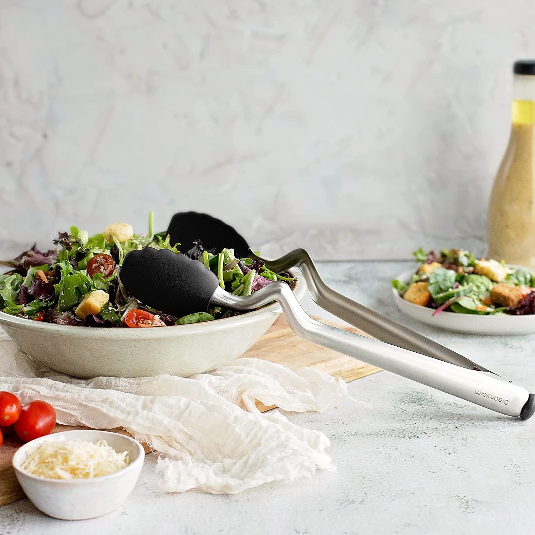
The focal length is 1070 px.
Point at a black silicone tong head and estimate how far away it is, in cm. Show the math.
Position in the image: (168, 280)
Opposite edges: (121, 266), (212, 294)
Apparent size = √((212 − 121)² + (294 − 266)²) = 95 px
Actual size ≈ 7.2 cm
Distance from the camera = focal length × actual size ÷ apparent size = 1070 × 7.2 ÷ 95 = 81.1 cm
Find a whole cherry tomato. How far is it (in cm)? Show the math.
Position in the image: (35, 420)
Opposite edges: (18, 436), (51, 405)
Apparent size = √((51 − 18)² + (436 − 405)²) = 45 px
Actual size ≈ 3.2 cm
Distance from the camera = focal length × actual size ÷ apparent size = 1070 × 3.2 ÷ 45 = 76.1 cm
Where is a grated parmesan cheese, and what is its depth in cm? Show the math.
Position in the image: (73, 459)
Opposite edges: (22, 463), (128, 458)
Apparent size = √((128 − 22)² + (463 − 458)²) = 106 px
Actual size ≈ 6.7 cm
Distance from the camera = focal length × actual size ÷ apparent size = 1070 × 6.7 ÷ 106 = 67.6 cm
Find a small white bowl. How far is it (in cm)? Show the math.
Position in the image: (81, 489)
Opposite edges: (24, 490), (142, 466)
Apparent size = √((142 − 24)² + (490 − 466)²) = 120 px
Actual size ≈ 7.5 cm
Distance from the camera = focal length × actual size ÷ apparent size = 1070 × 7.5 ÷ 120 = 66.9 cm
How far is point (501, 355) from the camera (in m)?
0.987
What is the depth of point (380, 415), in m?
0.835
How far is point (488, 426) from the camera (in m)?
0.812
